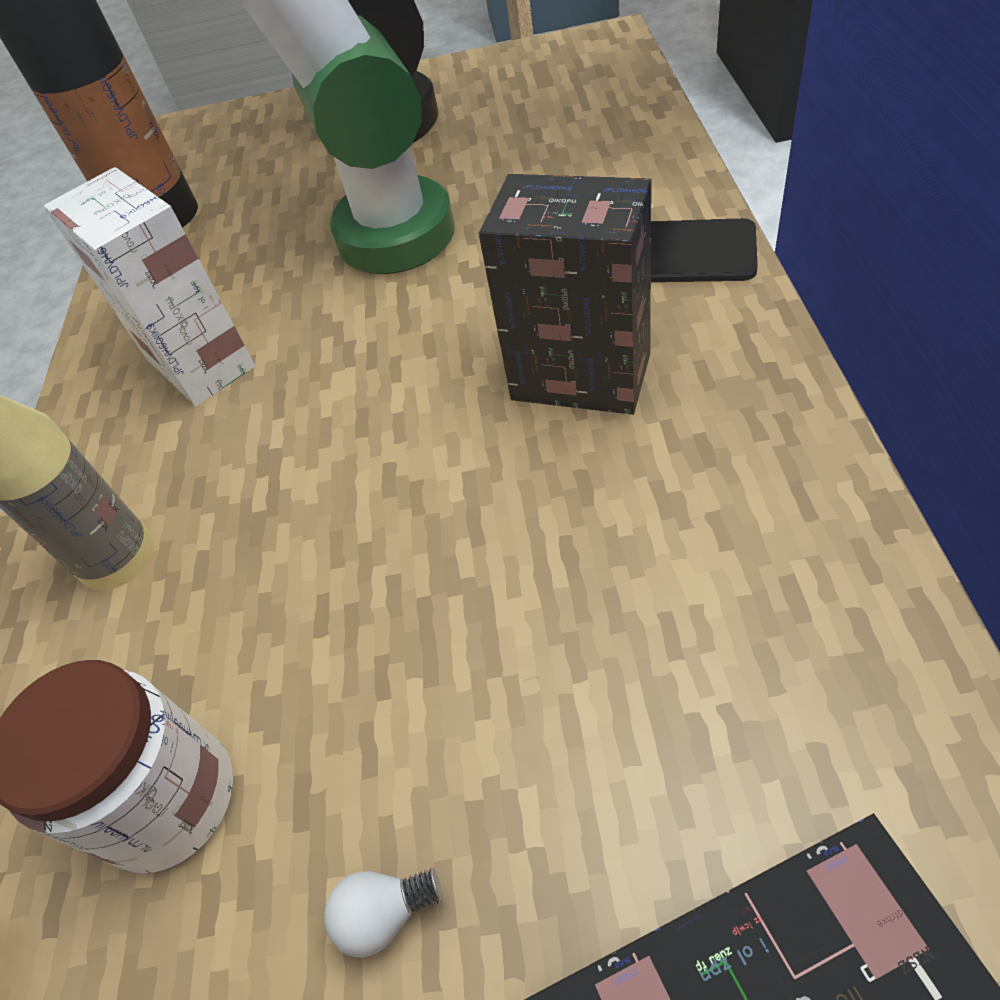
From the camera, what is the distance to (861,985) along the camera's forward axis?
30.7 centimetres

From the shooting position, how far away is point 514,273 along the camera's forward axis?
512 millimetres

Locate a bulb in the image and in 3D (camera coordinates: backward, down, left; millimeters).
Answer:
[375,908], at (-378, 194, 59)

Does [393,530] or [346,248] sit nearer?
[393,530]

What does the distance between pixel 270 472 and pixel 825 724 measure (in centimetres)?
41.7

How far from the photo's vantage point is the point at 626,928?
38.8cm

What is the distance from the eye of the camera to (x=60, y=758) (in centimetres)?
36.7

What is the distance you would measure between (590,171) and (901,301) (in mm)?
410

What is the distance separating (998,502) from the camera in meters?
0.80

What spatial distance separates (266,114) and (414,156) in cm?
24.0

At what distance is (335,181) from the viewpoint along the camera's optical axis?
845 millimetres

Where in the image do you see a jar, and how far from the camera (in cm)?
(112, 767), 36.2 cm

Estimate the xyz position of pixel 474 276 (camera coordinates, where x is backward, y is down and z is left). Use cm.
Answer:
(-71.2, -20.0, 2.3)

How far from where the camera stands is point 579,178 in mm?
513

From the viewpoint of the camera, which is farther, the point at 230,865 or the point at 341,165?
the point at 341,165

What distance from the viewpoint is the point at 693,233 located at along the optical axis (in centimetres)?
69.0

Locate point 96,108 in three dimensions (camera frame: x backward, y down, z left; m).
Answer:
(-0.721, -0.355, 0.366)

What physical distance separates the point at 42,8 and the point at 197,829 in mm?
661
